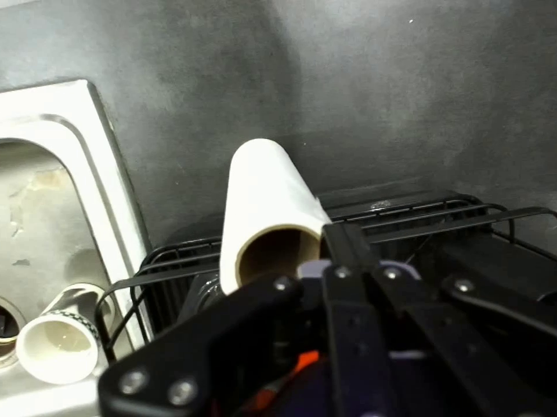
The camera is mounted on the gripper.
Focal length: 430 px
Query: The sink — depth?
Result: Roughly 35.7cm
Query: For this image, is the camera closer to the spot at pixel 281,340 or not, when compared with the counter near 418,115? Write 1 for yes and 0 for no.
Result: 1
